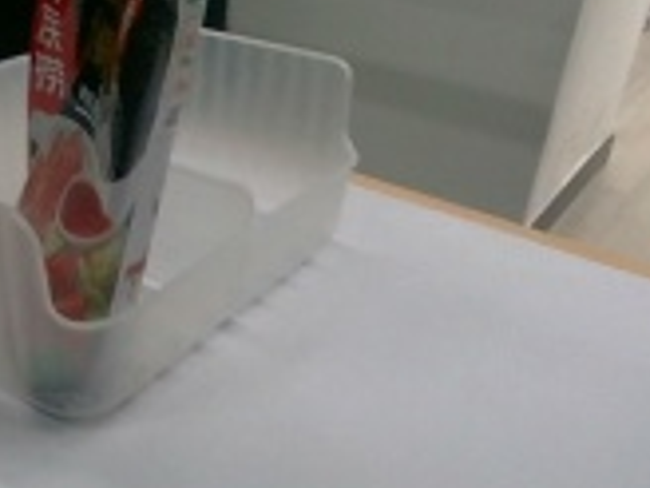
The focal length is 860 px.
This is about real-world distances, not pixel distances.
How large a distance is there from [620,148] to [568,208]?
497 millimetres

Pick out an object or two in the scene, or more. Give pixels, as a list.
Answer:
- clear bin (216, 279)

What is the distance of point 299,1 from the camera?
6.247 feet

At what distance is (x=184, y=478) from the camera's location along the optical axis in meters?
0.303

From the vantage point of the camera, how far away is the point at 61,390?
304 mm

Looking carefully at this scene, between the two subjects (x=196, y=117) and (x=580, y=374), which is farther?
(x=196, y=117)

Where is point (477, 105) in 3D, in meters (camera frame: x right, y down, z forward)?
(0.290, -0.271, 1.835)

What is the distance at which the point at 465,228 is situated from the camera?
1.703 feet

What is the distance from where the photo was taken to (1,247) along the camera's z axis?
0.275 m

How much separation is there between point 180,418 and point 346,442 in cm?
6.5

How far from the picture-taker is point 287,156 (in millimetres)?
476

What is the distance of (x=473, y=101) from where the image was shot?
72.13 inches

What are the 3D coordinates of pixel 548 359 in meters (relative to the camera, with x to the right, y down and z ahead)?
(0.098, 0.053, 0.412)

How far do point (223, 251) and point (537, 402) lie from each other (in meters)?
0.146

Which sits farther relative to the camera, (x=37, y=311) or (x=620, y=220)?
(x=620, y=220)

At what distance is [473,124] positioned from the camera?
6.069ft

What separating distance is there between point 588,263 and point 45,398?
12.46 inches

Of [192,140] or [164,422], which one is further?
[192,140]
